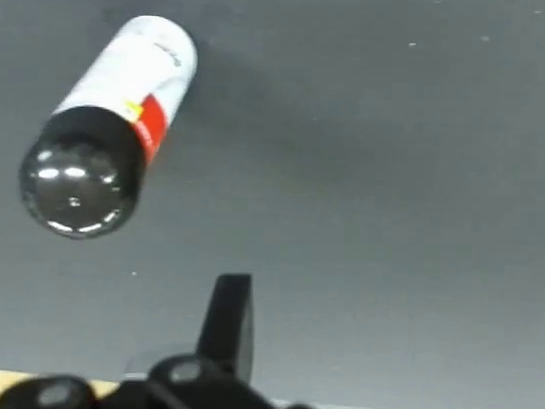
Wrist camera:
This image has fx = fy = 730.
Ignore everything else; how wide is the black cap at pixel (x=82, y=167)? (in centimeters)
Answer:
5.1 cm
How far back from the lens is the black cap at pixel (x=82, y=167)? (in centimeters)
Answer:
31.8 cm
